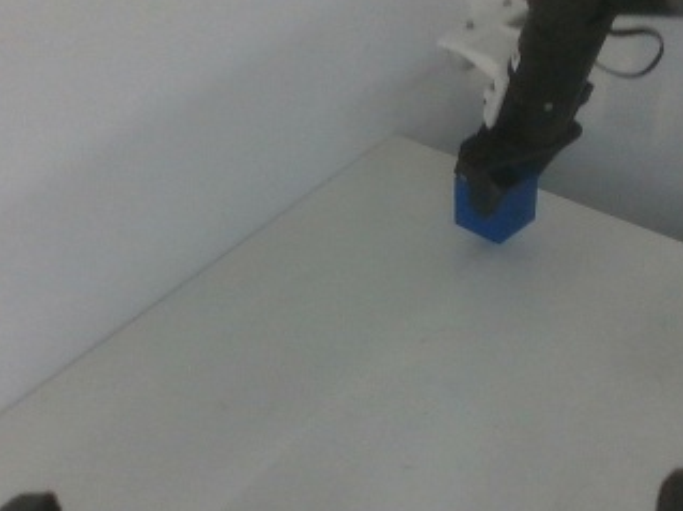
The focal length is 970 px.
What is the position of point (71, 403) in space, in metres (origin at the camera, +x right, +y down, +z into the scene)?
(-0.222, 0.122, 0.793)

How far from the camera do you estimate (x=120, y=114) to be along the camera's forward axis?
0.760 metres

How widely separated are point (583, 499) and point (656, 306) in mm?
205

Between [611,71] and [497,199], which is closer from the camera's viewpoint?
[497,199]

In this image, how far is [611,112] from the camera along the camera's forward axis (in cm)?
102.8

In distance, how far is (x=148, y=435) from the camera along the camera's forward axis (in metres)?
0.754

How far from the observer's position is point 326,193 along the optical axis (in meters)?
0.979

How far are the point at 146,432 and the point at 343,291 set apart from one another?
0.702 feet

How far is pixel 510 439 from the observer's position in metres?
0.702

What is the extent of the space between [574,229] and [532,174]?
0.148 meters

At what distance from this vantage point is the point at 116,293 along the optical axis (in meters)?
0.817

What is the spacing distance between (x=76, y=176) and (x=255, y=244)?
0.736ft

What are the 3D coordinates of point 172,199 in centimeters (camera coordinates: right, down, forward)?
(-14.4, -4.7, 82.9)

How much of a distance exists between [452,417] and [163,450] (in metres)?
0.223

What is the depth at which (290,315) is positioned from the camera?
84.3cm

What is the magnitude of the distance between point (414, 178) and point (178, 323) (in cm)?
28.5

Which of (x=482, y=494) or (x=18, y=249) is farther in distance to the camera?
(x=18, y=249)

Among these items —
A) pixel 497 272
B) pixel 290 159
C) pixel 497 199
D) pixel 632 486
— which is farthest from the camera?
pixel 290 159

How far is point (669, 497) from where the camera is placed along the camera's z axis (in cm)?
11.0

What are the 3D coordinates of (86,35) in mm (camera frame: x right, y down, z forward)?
(-184, -159, 712)

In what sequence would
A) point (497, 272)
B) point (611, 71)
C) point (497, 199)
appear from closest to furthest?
point (497, 199)
point (497, 272)
point (611, 71)

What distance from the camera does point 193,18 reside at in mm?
781
